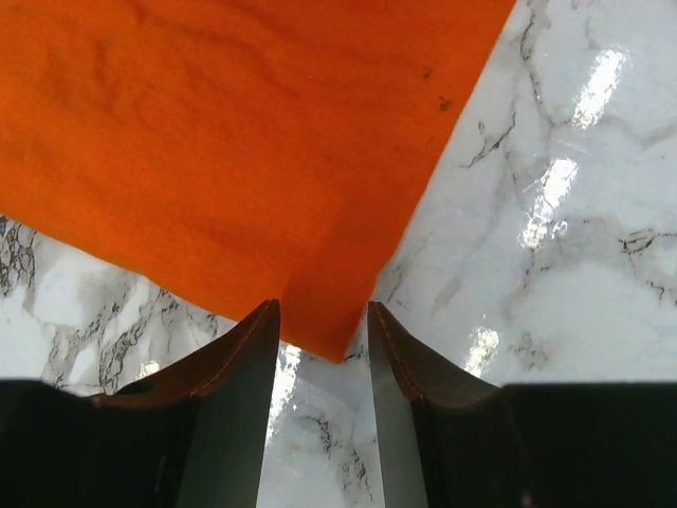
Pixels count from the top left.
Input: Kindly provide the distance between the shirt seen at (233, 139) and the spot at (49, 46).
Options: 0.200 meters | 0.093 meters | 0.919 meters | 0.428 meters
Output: 0.093 meters
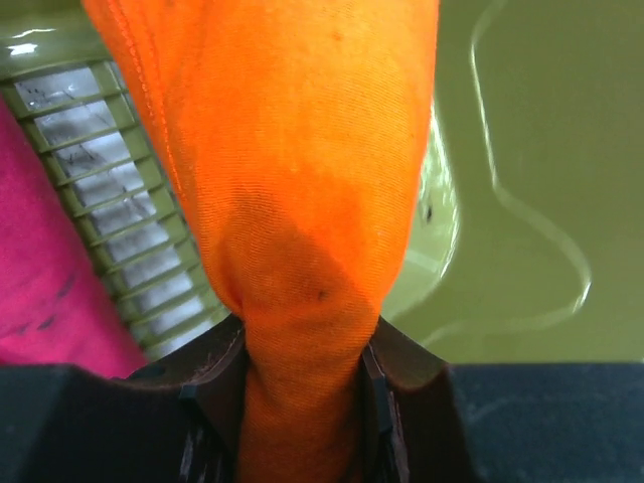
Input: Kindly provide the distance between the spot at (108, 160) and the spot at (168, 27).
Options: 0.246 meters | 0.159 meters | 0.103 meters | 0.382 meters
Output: 0.159 meters
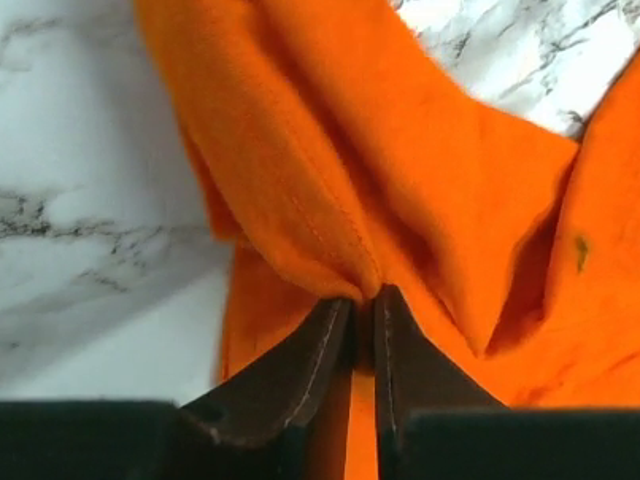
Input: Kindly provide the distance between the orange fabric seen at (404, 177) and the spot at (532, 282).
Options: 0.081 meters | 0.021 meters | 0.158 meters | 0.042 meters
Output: 0.081 meters
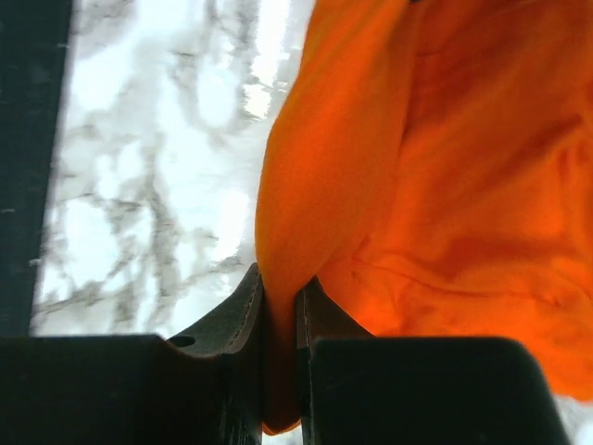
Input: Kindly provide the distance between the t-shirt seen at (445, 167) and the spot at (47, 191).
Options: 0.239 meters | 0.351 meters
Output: 0.239 meters
